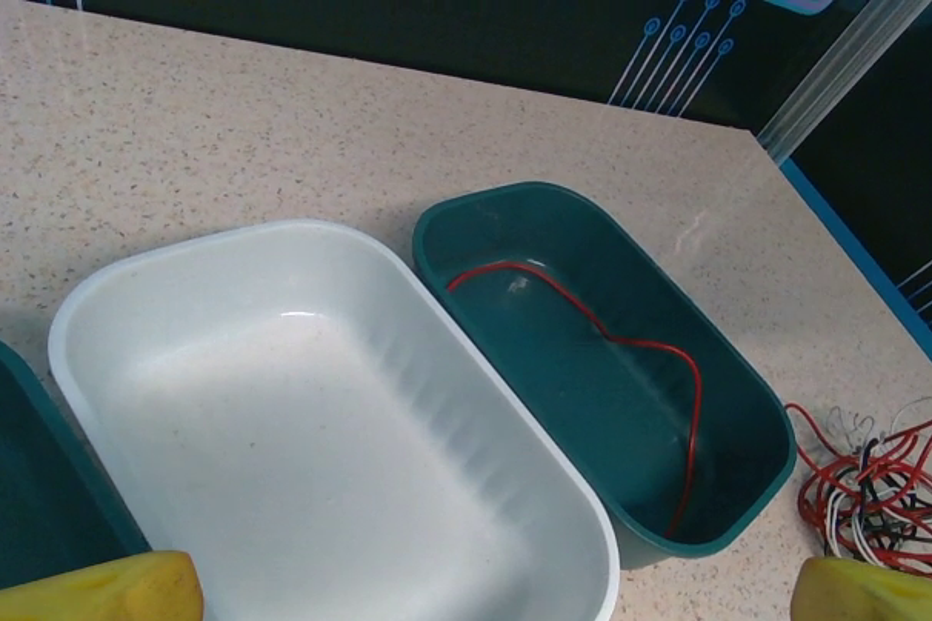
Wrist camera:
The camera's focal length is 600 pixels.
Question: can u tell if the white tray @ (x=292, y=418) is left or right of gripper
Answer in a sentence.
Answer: Relative to the end effector, the white tray @ (x=292, y=418) falls on the left.

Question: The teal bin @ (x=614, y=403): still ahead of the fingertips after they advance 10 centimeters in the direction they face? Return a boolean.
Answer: True

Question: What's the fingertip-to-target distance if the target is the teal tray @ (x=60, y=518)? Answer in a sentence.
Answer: The gap from the gripper tips to the teal tray @ (x=60, y=518) is around 23.0 centimeters.

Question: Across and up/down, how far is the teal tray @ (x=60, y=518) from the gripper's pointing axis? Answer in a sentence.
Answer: To center the teal tray @ (x=60, y=518) on the tool axis, the gripper moves 17.6 centimeters to the left and 9.1 centimeters down.

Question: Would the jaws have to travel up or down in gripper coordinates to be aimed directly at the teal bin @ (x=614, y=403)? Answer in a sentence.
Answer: In the gripper's own frame, pointing straight at the teal bin @ (x=614, y=403) requires the gripper to move down.

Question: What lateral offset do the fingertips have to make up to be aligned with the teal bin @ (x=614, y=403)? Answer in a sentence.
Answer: The sideways correction needed to align the end effector with the teal bin @ (x=614, y=403) is 8.0 centimeters to the right.

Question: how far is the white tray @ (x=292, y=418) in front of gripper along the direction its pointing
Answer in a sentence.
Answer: Depth-wise, along the approach, the white tray @ (x=292, y=418) lies in front of the fingers by 19.6 centimeters.

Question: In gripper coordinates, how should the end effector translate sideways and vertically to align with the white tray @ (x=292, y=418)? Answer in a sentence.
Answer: The alignment correction needed for the white tray @ (x=292, y=418) in the gripper frame is 10.5 centimeters to the left and 9.2 centimeters down.

